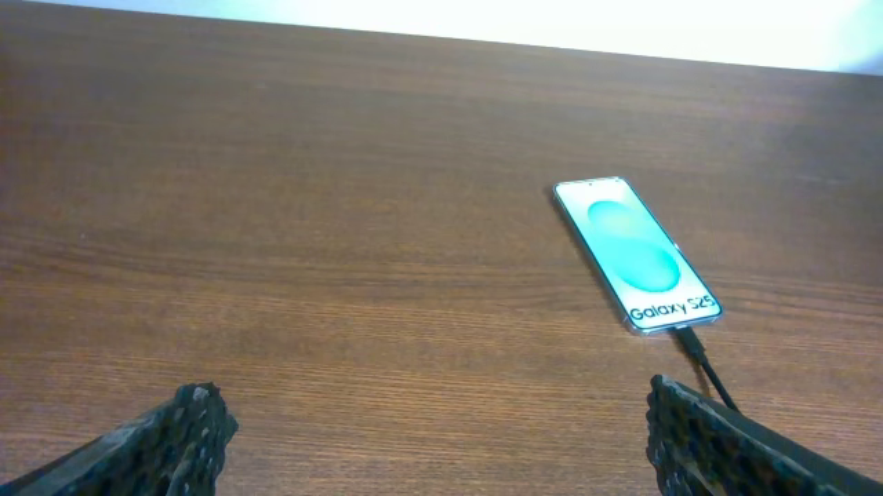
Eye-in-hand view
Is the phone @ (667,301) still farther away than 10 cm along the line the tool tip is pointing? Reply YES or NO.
YES.
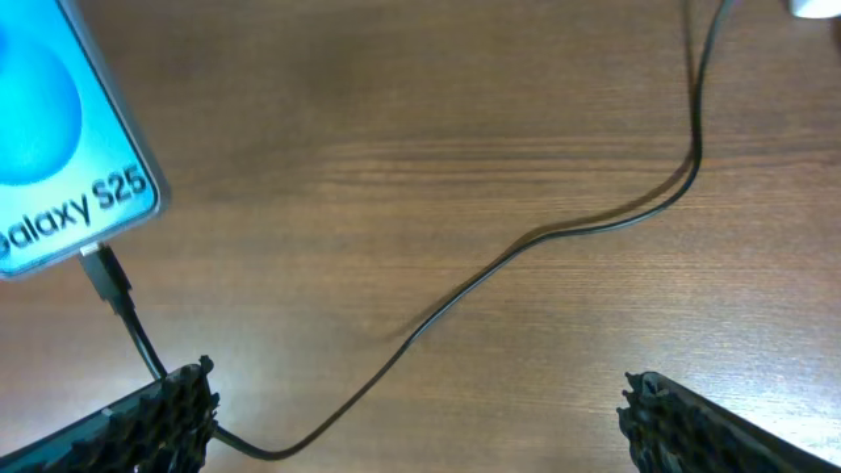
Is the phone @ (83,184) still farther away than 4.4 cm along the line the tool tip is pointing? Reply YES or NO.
YES.
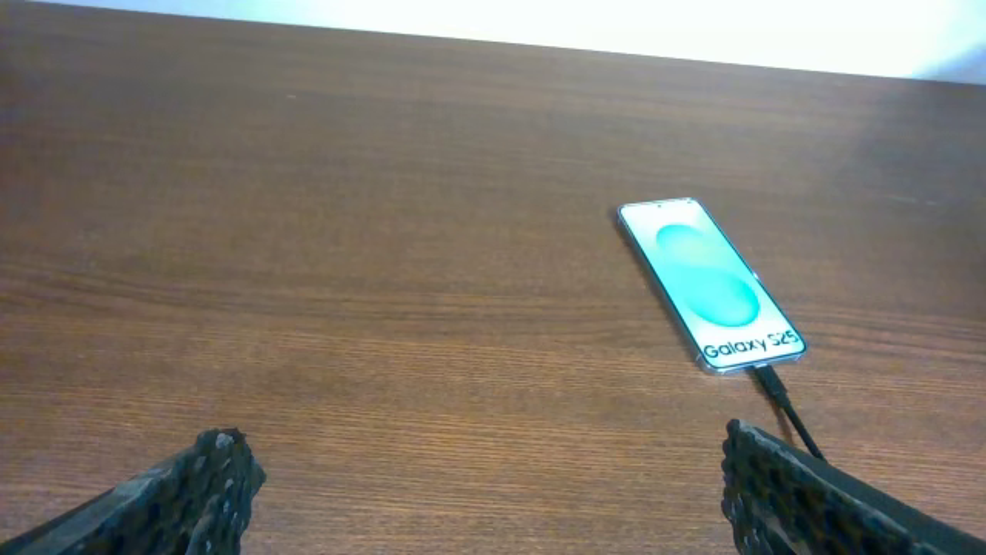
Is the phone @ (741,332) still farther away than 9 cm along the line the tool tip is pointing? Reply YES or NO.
YES.
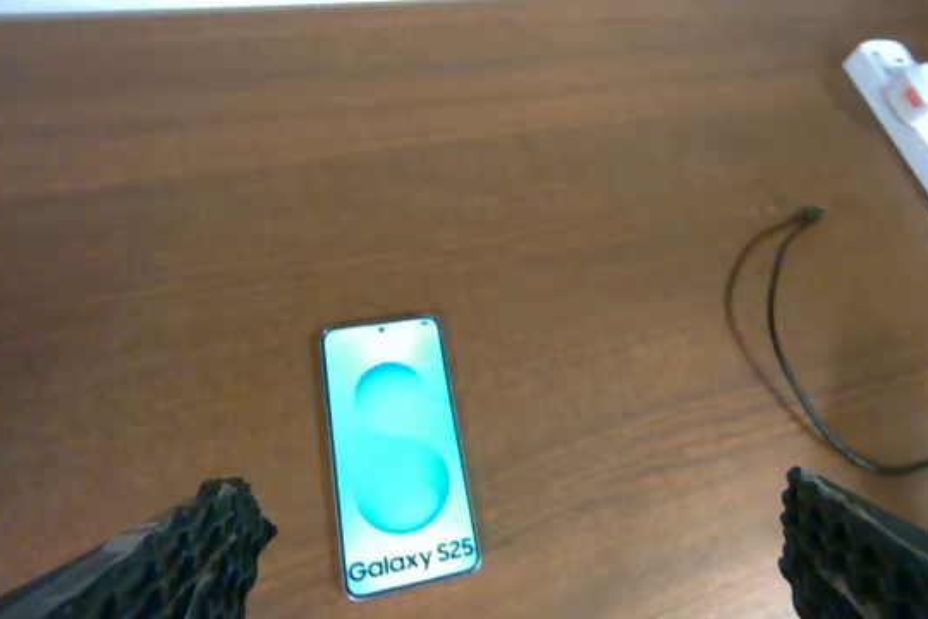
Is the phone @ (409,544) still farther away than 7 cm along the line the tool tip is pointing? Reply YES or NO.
YES.
